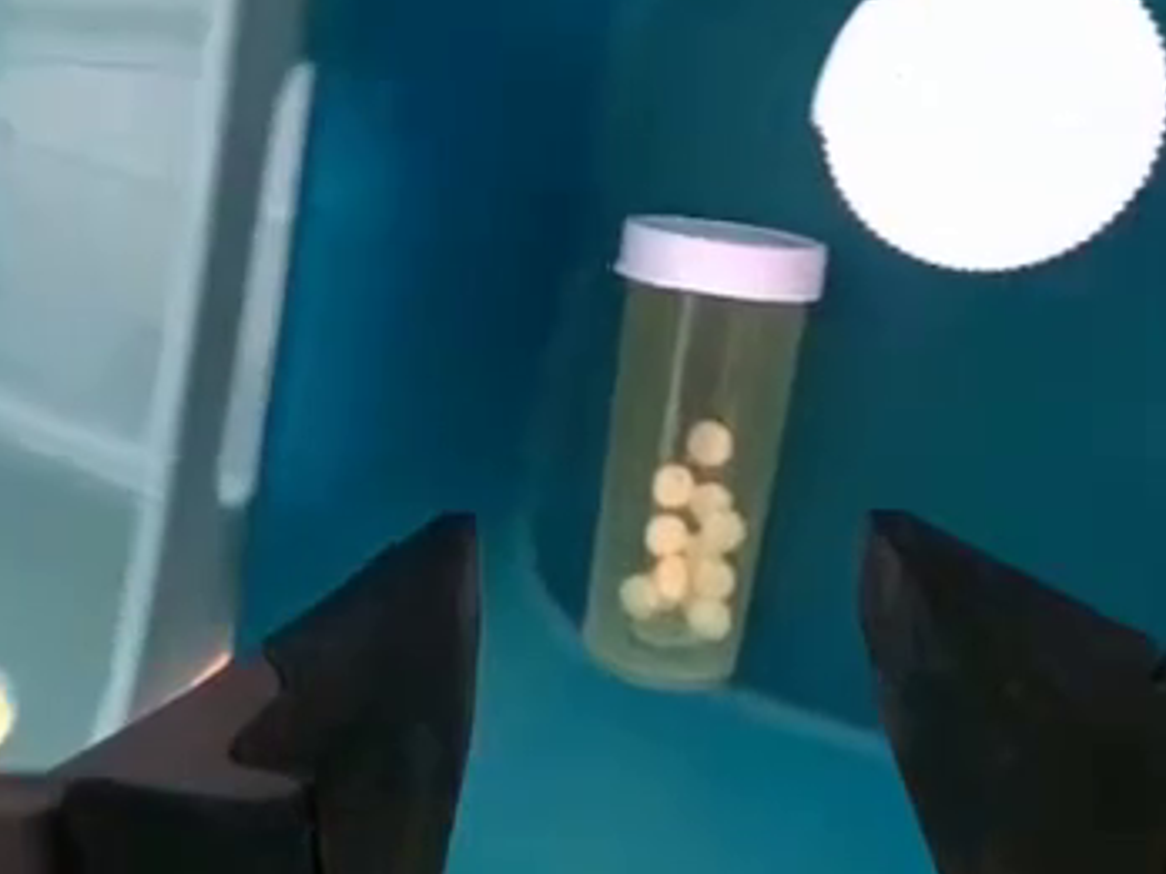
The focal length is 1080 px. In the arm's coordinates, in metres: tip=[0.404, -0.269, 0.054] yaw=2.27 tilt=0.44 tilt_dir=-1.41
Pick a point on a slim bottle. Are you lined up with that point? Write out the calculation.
Slim bottle: pixel (691, 443)
Going straight down, the gripper lands at: (751, 466)
Error right in the image ≈ -0.007 m
Error up in the image ≈ 0.004 m
Image right, in the arm's axes = (cos(yaw), sin(yaw)) = (cos(2.27), sin(2.27)) = (-0.644, 0.765)
Image up, in the arm's axes = (-sin(yaw), cos(yaw)) = (-0.765, -0.644)
Move = error right · image right + error up · image up = -0.007 · (-0.644, 0.765) + 0.004 · (-0.765, -0.644) = (0.001, -0.008) m
New position = tip + move = (0.404, -0.269) + (0.001, -0.008) = (0.405, -0.277) m
Distance to move = √(0.001² + (-0.008)²) = 0.008 m
Lined up (within 0.02 m)? 0.008 < 0.02, so yes
